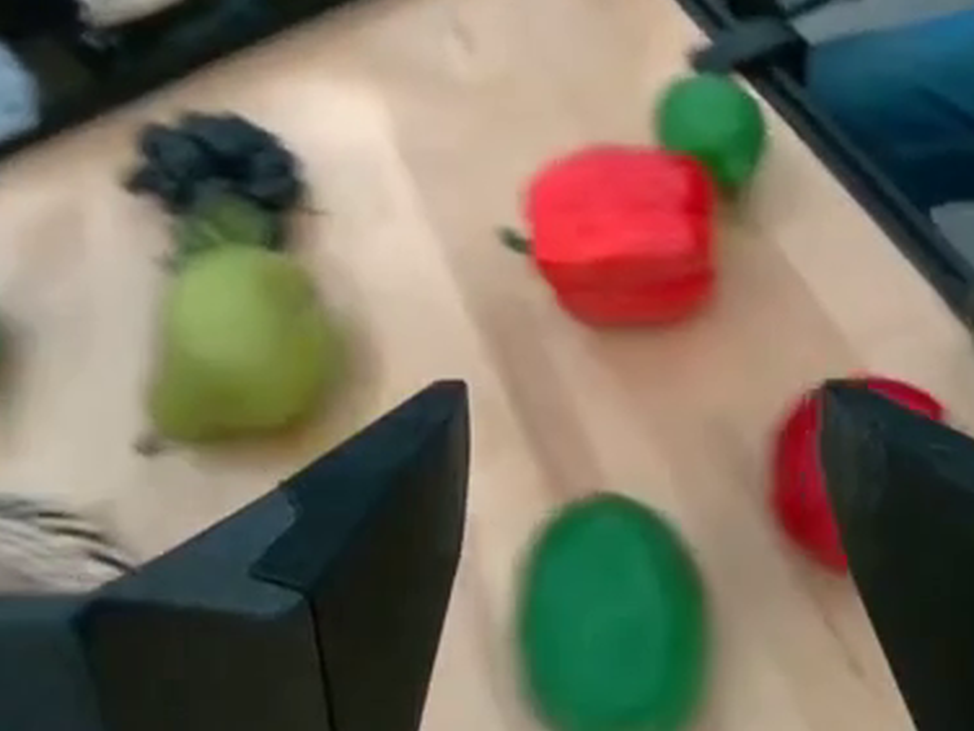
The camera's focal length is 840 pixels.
Q: Which of the pear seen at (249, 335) or the glossy red tomato seen at (801, 504) leaves more empty space between itself and the top of the image?
A) the glossy red tomato
B) the pear
A: A
Q: Is the glossy red tomato seen at (801, 504) more or less of a hazard to an arm working on the right side of the view than to one on the left?
A) more
B) less
A: A
Q: From which side should air be blown at the glossy red tomato seen at (801, 504) to move it away from the photo's middle, right or left?
A) right
B) left
A: B
Q: To drop the pear out of the shot soonest, which way should the camera pan, right or left?
A) left
B) right
A: B
Q: To set a sponge in the opposite half of the image from the pear, should the robot put it in the right or left half?
A) right
B) left
A: A
Q: Rotate this image 180 degrees: would the pear then appear higher than the glossy red tomato seen at (801, 504)?
A) no
B) yes
A: A
